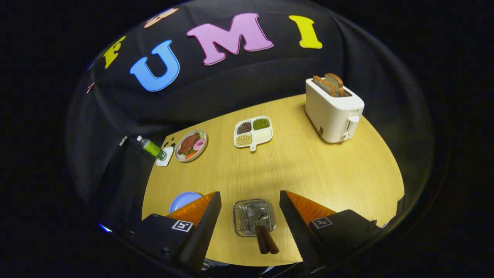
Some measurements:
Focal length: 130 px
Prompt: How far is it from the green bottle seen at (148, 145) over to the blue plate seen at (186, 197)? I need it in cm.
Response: The estimated distance from the blue plate seen at (186, 197) to the green bottle seen at (148, 145) is 39.2cm.

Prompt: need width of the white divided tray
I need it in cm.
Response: Edge to edge, the white divided tray spans 16.4cm.

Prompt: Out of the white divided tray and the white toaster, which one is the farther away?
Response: Between the white divided tray and the white toaster, the object deeper in the scene is the white divided tray.

